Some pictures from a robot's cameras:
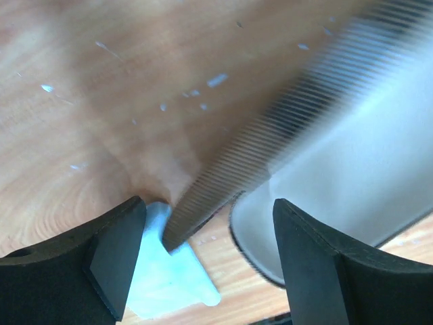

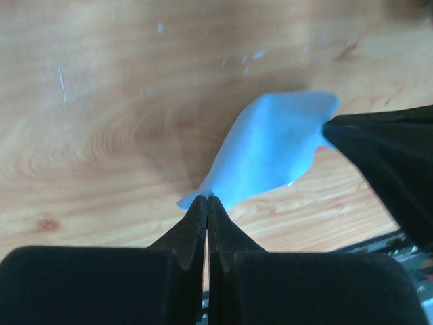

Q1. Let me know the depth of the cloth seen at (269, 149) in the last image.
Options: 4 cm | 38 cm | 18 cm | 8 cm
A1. 18 cm

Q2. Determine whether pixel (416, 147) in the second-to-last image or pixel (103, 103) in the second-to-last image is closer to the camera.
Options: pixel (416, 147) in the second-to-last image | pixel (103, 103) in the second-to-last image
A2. pixel (103, 103) in the second-to-last image

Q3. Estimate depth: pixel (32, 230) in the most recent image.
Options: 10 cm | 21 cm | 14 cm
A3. 21 cm

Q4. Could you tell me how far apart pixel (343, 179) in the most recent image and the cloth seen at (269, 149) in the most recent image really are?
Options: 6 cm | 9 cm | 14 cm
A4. 14 cm

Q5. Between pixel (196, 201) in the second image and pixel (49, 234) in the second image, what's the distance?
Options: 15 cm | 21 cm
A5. 15 cm

